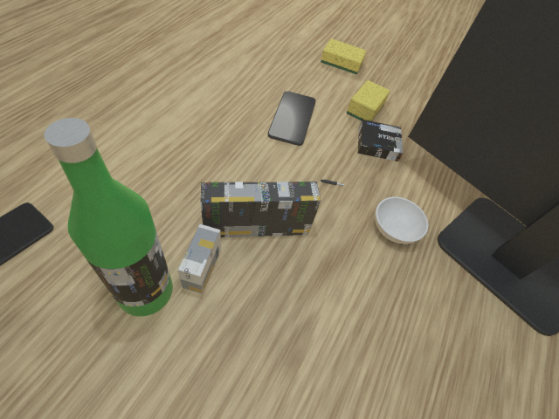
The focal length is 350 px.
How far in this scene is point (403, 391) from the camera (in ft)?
1.53

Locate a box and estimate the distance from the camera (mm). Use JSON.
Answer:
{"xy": [380, 140], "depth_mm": 705}

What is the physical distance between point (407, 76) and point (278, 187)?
591 millimetres

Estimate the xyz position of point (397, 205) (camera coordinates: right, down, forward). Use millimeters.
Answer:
(209, -7, 623)

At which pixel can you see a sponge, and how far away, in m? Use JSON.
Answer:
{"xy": [343, 56], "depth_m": 0.851}

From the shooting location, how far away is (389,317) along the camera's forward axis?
0.52 metres

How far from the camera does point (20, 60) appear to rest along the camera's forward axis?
0.75 meters

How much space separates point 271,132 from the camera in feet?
2.31

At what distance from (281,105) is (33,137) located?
0.47 meters

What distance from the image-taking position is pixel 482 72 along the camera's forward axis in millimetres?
491

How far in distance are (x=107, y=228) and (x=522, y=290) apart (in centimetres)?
61.0

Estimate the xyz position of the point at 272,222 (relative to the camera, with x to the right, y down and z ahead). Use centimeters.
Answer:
(-1.0, 1.9, 54.1)

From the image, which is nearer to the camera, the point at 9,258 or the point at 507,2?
the point at 507,2

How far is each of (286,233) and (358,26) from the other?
2.451 feet

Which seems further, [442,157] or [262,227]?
[442,157]

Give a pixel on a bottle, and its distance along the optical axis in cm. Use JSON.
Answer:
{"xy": [111, 223], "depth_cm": 31.6}

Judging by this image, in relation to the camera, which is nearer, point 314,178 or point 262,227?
point 262,227

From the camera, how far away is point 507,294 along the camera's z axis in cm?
55.7

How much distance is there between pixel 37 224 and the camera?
1.735 ft

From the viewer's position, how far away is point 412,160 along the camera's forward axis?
28.41 inches
